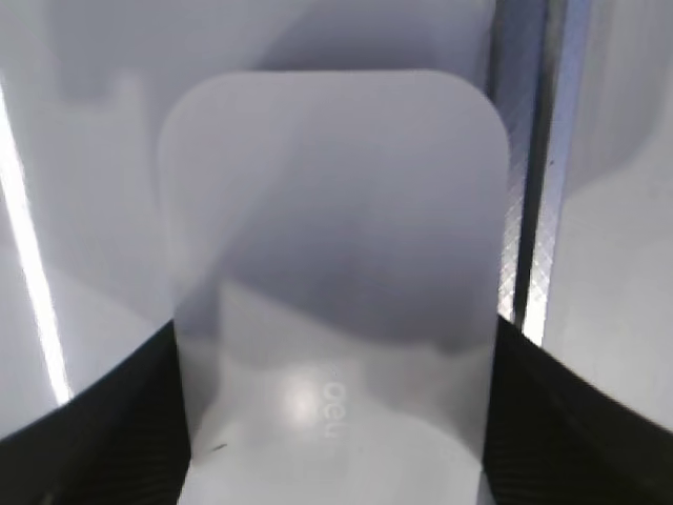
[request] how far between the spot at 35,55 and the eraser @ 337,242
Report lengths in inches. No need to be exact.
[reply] Around 4 in.
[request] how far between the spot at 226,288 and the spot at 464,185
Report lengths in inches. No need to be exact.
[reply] Around 2 in.
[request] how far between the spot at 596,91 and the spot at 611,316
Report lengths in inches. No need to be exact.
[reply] Around 3 in.
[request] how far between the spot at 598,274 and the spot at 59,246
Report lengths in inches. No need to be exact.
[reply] Around 6 in.
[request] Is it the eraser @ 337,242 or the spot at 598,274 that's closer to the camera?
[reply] The eraser @ 337,242.
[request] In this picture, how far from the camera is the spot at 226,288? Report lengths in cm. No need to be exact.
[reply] Around 10 cm.
